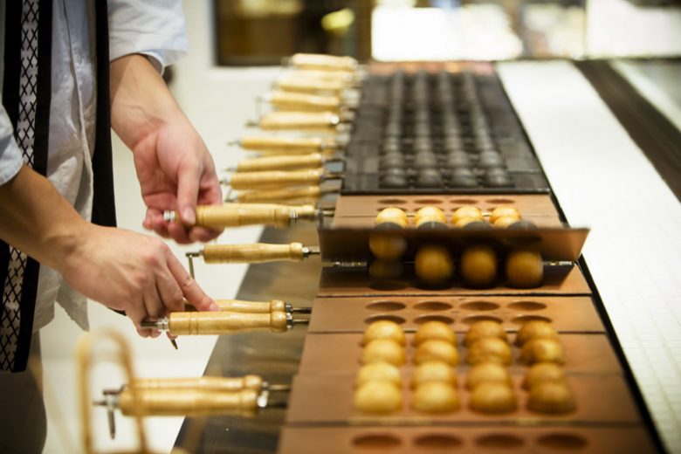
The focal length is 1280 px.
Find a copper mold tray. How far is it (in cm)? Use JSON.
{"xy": [341, 409], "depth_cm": 111.4}
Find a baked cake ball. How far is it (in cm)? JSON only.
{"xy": [436, 352], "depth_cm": 118.3}
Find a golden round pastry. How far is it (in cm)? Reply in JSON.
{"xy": [436, 397], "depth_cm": 110.0}
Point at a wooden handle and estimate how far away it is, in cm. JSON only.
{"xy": [187, 403], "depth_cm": 115.3}
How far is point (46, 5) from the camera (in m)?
1.49
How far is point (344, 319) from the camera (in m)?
1.30
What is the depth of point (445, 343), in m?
1.20
